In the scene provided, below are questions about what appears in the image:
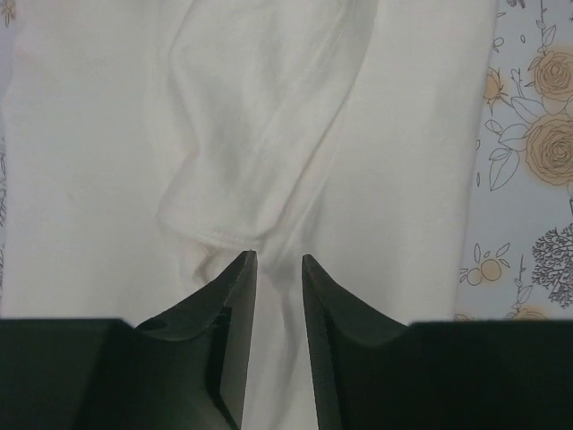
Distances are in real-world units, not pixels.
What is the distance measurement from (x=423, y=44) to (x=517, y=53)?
0.053 meters

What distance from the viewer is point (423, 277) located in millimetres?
200

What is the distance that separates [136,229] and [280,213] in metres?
0.084

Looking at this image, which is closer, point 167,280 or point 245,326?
point 245,326

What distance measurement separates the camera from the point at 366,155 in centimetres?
19.7

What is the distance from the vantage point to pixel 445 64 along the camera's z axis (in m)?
0.195

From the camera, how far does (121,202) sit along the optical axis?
200 millimetres

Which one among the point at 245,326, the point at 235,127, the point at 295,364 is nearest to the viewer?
the point at 245,326

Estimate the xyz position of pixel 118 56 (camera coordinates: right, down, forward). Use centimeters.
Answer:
(-9.1, -9.1, 19.7)

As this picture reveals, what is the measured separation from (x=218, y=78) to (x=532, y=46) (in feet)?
0.575

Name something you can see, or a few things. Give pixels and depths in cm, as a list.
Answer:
- white cloth [260, 143]: 18.3 cm

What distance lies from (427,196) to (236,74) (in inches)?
4.88

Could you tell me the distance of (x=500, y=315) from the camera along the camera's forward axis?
0.200 metres

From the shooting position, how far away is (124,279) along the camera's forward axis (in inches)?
7.95

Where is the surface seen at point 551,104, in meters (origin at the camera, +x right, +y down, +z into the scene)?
(0.153, -0.064, 0.195)

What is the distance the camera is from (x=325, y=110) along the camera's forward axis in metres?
0.190

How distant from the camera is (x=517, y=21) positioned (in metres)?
0.193

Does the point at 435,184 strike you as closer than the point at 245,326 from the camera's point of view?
No
